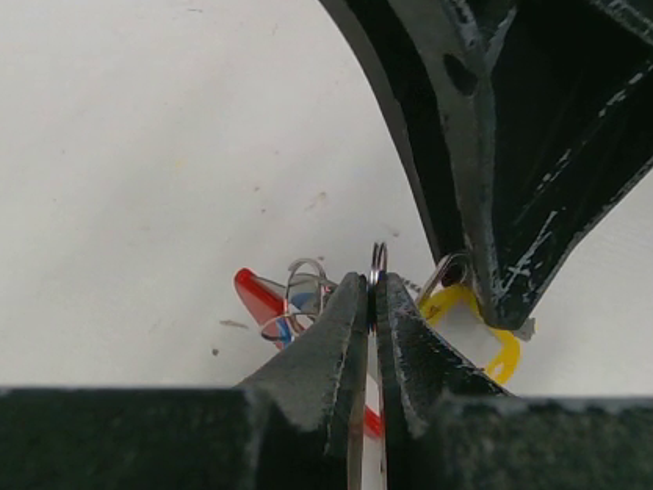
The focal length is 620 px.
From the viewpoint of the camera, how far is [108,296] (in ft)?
1.107

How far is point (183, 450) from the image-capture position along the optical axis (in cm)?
3.3

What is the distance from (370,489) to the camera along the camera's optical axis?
0.105m

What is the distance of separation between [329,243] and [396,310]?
0.225 metres

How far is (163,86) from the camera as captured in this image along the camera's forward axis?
0.421m

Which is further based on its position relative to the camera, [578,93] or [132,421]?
[578,93]

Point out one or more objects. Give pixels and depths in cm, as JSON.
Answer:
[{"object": "yellow key", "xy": [506, 357], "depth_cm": 29.3}]

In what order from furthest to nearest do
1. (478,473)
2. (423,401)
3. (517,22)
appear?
(517,22)
(423,401)
(478,473)

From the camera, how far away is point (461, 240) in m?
0.166

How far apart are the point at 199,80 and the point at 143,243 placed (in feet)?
0.429

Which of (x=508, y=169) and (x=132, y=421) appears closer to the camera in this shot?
(x=132, y=421)

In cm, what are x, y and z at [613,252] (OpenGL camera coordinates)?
(15.3, -0.4, -31.6)

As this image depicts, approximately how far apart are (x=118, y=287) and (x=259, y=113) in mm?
140

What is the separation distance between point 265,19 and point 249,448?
454mm

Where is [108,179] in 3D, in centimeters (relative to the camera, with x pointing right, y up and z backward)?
(-13.1, 4.0, -38.2)

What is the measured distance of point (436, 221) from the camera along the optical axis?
16.2 centimetres

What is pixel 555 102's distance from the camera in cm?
13.4

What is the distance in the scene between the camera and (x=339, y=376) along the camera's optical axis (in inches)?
3.36
